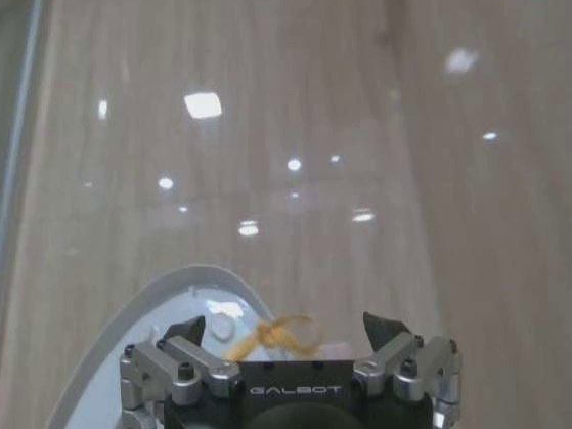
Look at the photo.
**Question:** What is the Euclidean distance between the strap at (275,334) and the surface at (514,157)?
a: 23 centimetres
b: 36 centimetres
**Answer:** b

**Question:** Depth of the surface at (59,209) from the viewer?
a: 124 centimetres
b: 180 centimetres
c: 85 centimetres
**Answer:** c

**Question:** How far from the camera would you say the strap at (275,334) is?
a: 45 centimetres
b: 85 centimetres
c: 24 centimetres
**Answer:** a

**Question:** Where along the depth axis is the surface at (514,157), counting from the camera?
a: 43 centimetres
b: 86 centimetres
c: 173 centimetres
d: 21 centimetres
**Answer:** a

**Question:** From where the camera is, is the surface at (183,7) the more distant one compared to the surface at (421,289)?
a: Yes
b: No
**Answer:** a

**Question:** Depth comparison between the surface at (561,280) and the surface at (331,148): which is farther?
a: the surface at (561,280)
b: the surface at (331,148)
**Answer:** b

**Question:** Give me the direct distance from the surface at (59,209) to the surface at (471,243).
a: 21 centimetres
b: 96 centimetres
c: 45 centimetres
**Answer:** b

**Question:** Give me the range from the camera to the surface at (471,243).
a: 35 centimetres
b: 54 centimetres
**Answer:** b

